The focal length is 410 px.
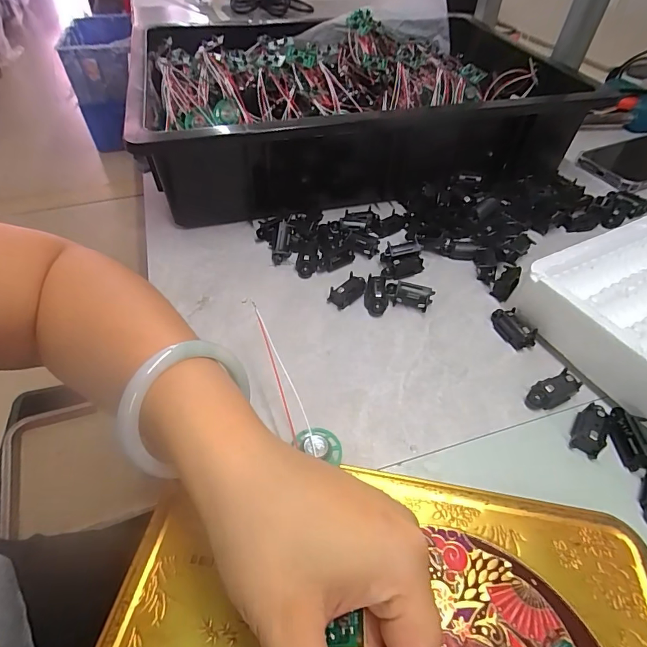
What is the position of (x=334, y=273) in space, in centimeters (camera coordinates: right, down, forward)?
(1.0, -4.2, 35.1)

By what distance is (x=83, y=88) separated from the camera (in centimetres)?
205.8

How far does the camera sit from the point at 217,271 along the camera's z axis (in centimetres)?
35.2

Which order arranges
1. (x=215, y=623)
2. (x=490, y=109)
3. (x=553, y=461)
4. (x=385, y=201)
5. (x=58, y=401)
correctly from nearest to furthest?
1. (x=215, y=623)
2. (x=553, y=461)
3. (x=490, y=109)
4. (x=385, y=201)
5. (x=58, y=401)

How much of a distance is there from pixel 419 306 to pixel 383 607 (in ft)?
0.71

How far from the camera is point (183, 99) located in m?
0.44

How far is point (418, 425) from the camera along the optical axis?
0.26 m

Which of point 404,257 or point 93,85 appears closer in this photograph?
point 404,257

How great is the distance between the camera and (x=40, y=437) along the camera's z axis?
0.79 meters

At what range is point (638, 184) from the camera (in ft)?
1.47

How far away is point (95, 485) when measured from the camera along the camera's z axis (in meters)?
0.80

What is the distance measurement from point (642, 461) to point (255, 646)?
22.7cm

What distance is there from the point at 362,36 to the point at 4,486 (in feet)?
3.02

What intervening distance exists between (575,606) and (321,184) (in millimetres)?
388

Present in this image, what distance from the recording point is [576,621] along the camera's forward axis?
0.18 metres

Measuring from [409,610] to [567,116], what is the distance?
43.6 cm

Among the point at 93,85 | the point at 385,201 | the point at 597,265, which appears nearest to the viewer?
the point at 597,265

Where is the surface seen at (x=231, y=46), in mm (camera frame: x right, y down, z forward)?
(-120, -361, 539)

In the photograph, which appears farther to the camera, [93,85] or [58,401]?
[93,85]

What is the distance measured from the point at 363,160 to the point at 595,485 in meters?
0.32

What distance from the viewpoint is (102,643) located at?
0.17m

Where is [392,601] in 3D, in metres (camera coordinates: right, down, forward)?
(0.023, 0.091, 0.135)

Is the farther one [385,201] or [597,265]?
[385,201]
